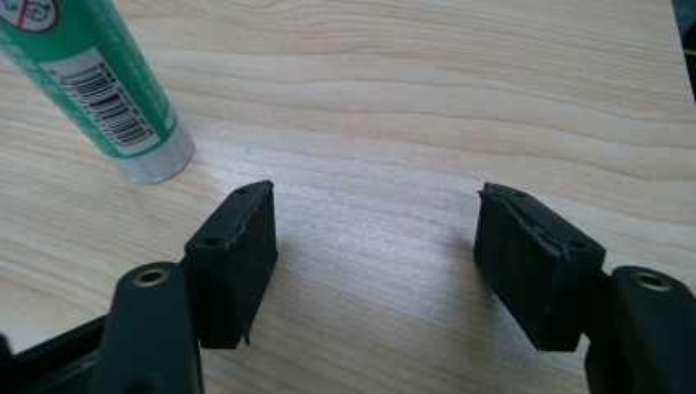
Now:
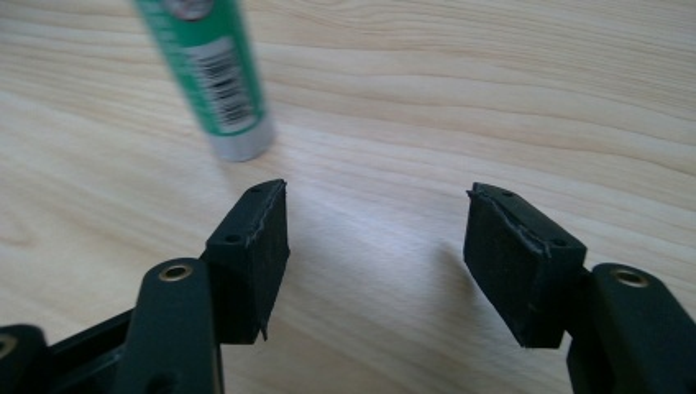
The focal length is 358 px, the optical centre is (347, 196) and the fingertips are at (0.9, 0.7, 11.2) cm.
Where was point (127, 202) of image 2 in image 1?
[20, 236]
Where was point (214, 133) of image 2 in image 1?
[113, 156]
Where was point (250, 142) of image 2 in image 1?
[159, 161]
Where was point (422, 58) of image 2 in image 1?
[358, 61]
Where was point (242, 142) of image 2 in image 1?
[148, 162]
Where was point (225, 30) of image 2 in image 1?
[90, 41]
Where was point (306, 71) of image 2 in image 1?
[230, 80]
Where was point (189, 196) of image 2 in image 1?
[92, 225]
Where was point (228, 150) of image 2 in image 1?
[136, 172]
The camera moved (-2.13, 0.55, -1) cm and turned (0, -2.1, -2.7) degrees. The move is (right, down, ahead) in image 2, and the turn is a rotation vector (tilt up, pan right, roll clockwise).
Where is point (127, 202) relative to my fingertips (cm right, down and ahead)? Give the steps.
Same point in image 1: (20, 236)
Lens distortion: small
Corrected for the turn = (20, 236) rotated by (0, 2.1, 2.7) degrees = (42, 220)
Disparity in x = 42 - 127 = -85 px
Pixels from centre = 42 - 347 = -305 px
Depth = (focal length * move right - pixels from centre * move ahead) / disparity = (358 * (-2.13) - (-305) * (-1)) / (-85) = (-762.54 - 305) / (-85) = -1067.54 / (-85) = 12.6 cm
Right of the camera = (x - centre x) * depth / focal length = (127 - 347) * 12.6 / 358 = -7.7 cm
Down from the camera = (y - centre y) * depth / focal length = (202 - 196) * 12.6 / 358 = 0.2 cm
Offset = (right, down, depth) - fingertips = (-7.7, 0.2, 12.6) - (0.9, 0.7, 11.2) = (-8.6, -0.5, 1.4) cm
Would closing now pinch that exact spot? no
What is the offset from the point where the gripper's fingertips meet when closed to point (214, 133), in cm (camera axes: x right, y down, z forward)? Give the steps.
Same point in image 1: (113, 156)
Lens distortion: small
Corrected for the turn = (113, 156) rotated by (0, 2.1, 2.7) degrees = (133, 146)
Disparity in x = 133 - 214 = -81 px
Pixels from centre = 133 - 347 = -214 px
Depth = (focal length * move right - pixels from centre * move ahead) / disparity = (358 * (-2.13) - (-214) * (-1)) / (-81) = (-762.54 - 214) / (-81) = -976.54 / (-81) = 12.1 cm
Right of the camera = (x - centre x) * depth / focal length = (214 - 347) * 12.1 / 358 = -4.5 cm
Down from the camera = (y - centre y) * depth / focal length = (133 - 196) * 12.1 / 358 = -2.1 cm
Offset = (right, down, depth) - fingertips = (-4.5, -2.1, 12.1) - (0.9, 0.7, 11.2) = (-5.4, -2.8, 0.9) cm
Would closing now pinch that exact spot? no
